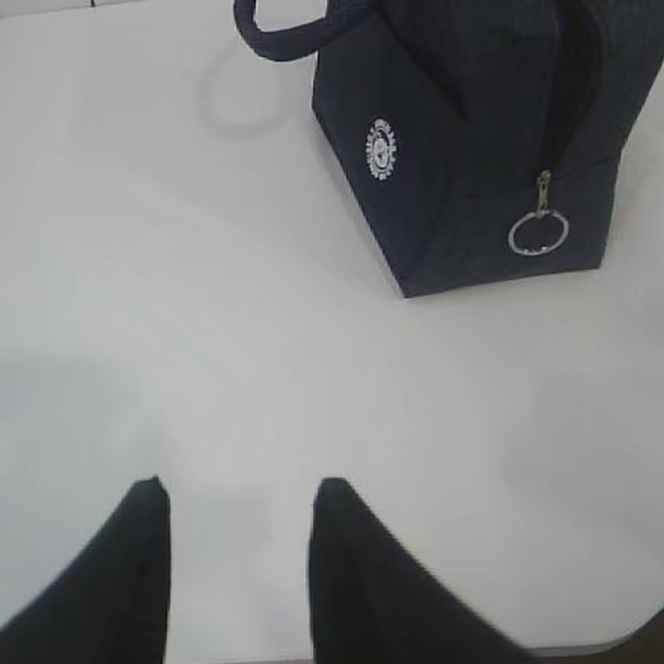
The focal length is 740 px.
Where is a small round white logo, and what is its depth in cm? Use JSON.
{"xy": [383, 151], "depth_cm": 43.0}
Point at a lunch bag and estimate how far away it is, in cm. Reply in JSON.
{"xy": [466, 179], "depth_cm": 36.6}
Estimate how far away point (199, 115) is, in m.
0.589
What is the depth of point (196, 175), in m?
0.544
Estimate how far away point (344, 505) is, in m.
0.107
